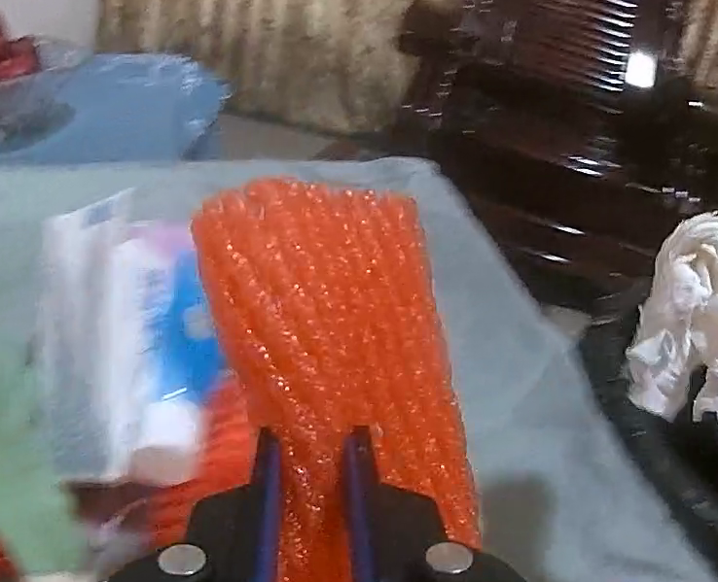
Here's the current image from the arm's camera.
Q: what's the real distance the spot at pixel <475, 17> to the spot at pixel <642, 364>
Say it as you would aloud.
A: One hundred seventy-seven centimetres.
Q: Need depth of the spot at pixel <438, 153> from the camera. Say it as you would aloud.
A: One hundred thirty-eight centimetres.
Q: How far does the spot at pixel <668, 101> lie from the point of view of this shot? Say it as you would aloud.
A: One hundred thirty-six centimetres.
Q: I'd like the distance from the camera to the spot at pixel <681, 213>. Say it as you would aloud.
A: One hundred twenty-four centimetres.
